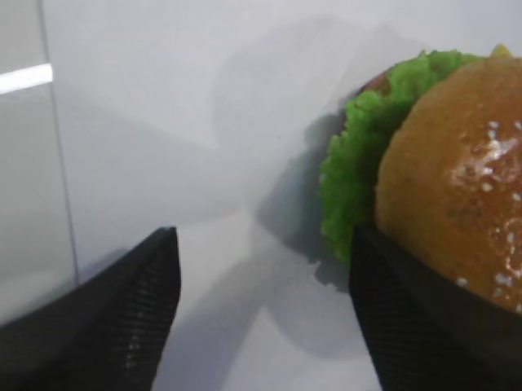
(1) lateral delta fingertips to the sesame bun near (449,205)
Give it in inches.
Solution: From here, 1.8 in to the right.
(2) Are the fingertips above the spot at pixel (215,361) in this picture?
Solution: Yes.
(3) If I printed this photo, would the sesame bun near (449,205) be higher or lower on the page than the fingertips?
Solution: In the photo, the sesame bun near (449,205) appears higher than the fingertips.
